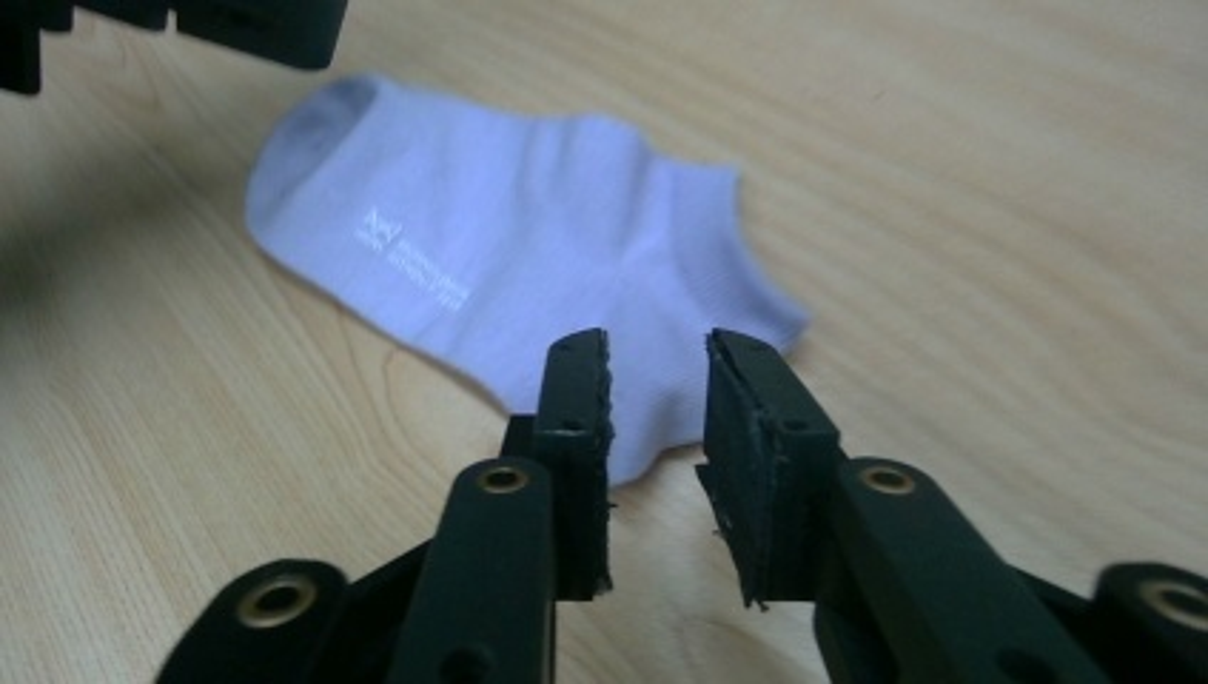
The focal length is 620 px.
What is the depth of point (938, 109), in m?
0.18
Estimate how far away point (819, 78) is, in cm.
19.3
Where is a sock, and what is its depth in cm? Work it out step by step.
Position in the image: (500, 229)
Opposite edges: (451, 362), (611, 119)
Apparent span = √((611 - 451)² + (362 - 119)²) = 291 px
Actual span ≈ 7.9 cm
Distance = focal length × actual span / apparent span = 620 × 7.9 / 291 = 16.8 cm
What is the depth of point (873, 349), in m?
0.14
